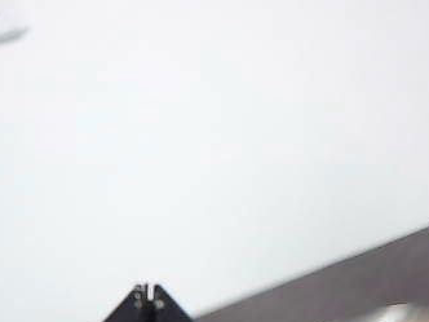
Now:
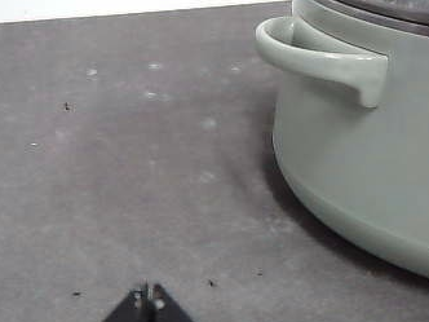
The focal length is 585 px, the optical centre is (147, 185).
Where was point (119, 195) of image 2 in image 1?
out of view
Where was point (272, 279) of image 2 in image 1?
out of view
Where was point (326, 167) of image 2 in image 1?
out of view
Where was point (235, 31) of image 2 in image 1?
out of view
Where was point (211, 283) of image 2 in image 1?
out of view
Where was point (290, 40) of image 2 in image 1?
out of view
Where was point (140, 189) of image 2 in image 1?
out of view
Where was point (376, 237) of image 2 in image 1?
out of view
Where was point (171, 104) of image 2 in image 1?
out of view
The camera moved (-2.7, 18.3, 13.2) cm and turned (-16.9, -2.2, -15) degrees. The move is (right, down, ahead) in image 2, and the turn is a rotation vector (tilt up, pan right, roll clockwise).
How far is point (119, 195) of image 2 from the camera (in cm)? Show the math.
Same point in image 1: out of view, so can't triangulate
Estimated depth: about 39.7 cm
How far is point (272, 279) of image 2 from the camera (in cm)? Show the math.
Same point in image 1: out of view, so can't triangulate
Estimated depth: about 31.7 cm
